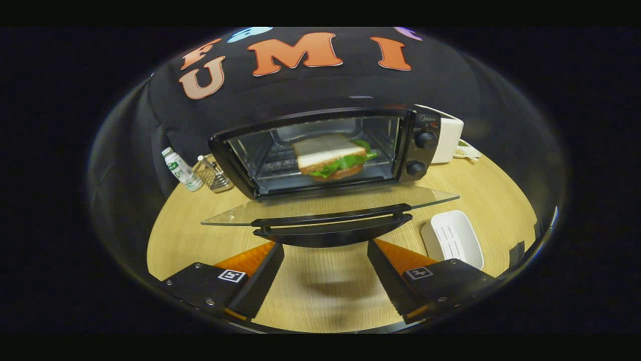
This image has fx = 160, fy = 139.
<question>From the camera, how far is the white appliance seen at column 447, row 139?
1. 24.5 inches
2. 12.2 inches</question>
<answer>2. 12.2 inches</answer>
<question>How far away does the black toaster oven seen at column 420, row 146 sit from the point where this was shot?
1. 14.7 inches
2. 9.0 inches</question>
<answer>2. 9.0 inches</answer>
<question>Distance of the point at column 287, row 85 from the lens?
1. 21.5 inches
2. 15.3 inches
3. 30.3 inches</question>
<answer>1. 21.5 inches</answer>
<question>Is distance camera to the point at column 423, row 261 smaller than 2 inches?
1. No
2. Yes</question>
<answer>1. No</answer>
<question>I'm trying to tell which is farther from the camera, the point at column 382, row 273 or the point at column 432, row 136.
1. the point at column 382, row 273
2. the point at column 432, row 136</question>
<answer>2. the point at column 432, row 136</answer>
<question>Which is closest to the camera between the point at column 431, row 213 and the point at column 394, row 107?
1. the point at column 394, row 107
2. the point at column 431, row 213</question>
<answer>1. the point at column 394, row 107</answer>
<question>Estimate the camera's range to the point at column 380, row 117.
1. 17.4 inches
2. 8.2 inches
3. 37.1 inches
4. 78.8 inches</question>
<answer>2. 8.2 inches</answer>
